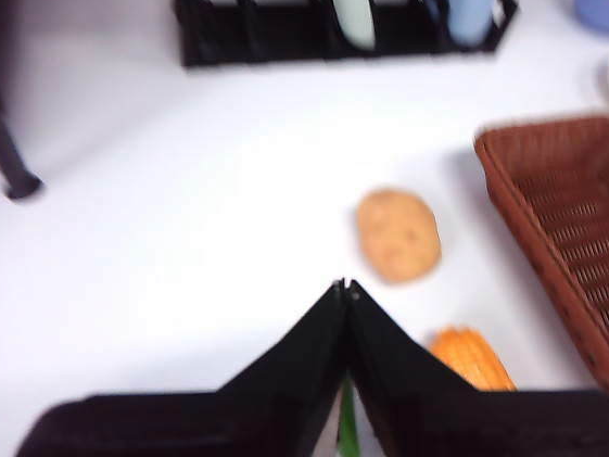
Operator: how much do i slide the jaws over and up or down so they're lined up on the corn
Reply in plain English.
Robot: Along its own axes, the gripper should go toward the corn by 8.2 cm to the right and 14.8 cm down.
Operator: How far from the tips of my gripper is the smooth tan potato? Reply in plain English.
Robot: The gap from the gripper tips to the smooth tan potato is around 26.1 cm.
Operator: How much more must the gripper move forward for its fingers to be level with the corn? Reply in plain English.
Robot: The remaining forward travel before the fingers are even with the corn is 16.9 cm.
